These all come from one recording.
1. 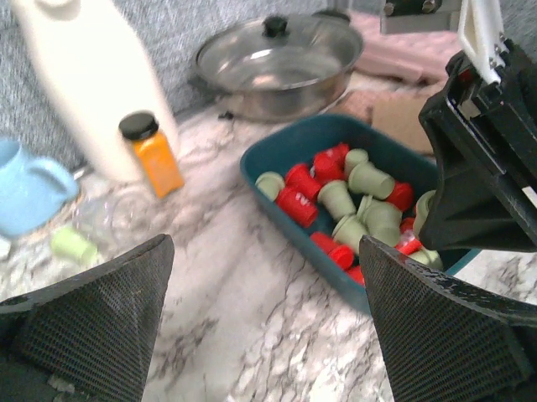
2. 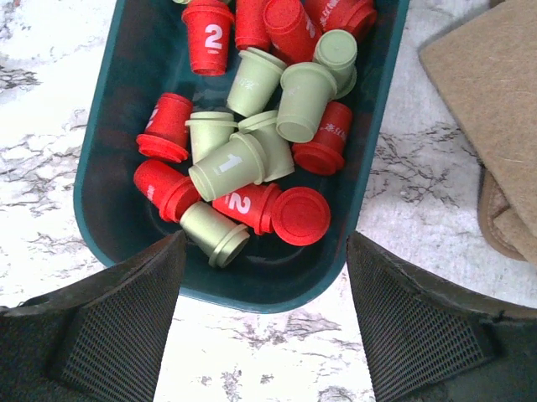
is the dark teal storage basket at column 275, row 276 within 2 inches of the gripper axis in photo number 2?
no
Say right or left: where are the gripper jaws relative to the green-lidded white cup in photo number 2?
right
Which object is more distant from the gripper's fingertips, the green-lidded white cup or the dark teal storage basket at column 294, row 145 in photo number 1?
the dark teal storage basket
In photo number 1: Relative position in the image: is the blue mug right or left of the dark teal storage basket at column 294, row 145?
left
